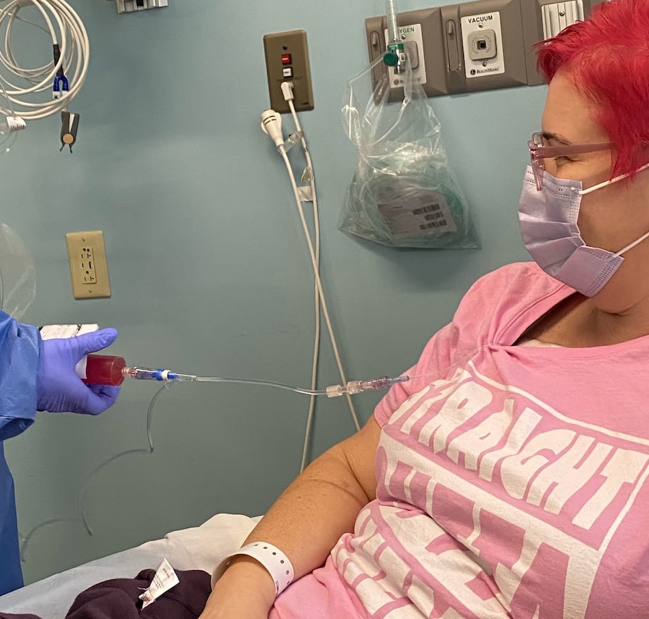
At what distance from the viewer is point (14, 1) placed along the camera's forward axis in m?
1.86

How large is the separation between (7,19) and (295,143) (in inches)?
23.3

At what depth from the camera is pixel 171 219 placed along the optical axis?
206 cm

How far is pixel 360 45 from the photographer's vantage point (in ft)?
6.00

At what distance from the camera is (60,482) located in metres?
2.30

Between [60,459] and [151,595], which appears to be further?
[60,459]

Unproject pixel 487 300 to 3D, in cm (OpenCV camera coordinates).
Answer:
(22, -1, 142)

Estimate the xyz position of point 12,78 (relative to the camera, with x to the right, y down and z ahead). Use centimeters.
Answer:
(-66, -49, 215)

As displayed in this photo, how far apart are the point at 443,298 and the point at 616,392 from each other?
76 cm

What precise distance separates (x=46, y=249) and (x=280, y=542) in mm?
1108

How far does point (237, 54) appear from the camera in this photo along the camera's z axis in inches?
76.2

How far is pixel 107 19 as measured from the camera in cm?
202

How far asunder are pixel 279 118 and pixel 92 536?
103 centimetres

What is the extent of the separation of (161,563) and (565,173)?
75cm

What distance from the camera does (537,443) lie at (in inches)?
44.6

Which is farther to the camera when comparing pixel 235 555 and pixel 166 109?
pixel 166 109

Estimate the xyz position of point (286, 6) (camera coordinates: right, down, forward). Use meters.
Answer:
(-0.07, -0.56, 1.88)

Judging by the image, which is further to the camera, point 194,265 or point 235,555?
point 194,265

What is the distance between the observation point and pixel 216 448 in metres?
2.12

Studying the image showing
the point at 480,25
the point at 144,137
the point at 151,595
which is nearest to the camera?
the point at 151,595

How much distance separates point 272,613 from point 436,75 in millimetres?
961

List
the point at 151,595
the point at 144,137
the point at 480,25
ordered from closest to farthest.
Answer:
the point at 151,595 → the point at 480,25 → the point at 144,137

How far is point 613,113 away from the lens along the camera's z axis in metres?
1.15
